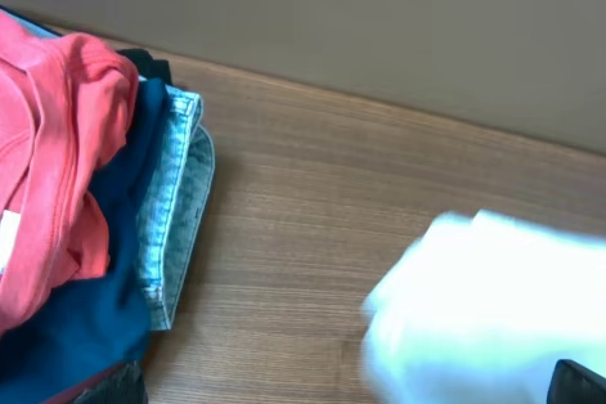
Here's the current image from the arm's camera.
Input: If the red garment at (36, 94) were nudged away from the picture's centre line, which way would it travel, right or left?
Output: left
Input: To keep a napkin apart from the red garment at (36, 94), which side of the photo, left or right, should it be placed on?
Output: right
